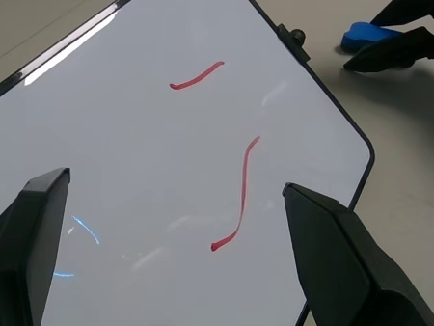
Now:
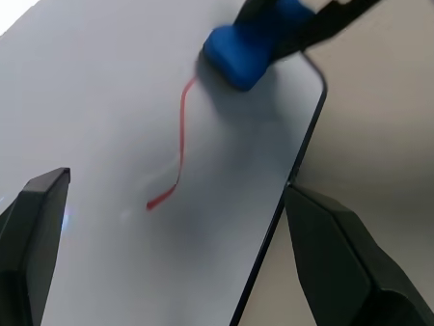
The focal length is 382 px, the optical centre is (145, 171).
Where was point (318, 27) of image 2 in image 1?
moved
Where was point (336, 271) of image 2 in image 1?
on the gripper
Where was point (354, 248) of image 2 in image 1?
on the gripper
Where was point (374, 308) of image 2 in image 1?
on the gripper
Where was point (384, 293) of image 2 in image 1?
on the gripper
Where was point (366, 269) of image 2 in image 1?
on the gripper
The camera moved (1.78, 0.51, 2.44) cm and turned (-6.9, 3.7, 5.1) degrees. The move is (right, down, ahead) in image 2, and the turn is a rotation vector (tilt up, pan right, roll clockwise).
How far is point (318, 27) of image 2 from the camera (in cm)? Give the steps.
In image 1: it moved, so can't triangulate
Depth by eye ≈ 22.3 cm
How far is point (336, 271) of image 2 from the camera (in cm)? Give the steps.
In image 1: it moves with the camera, so can't triangulate
Depth by eye ≈ 9.2 cm
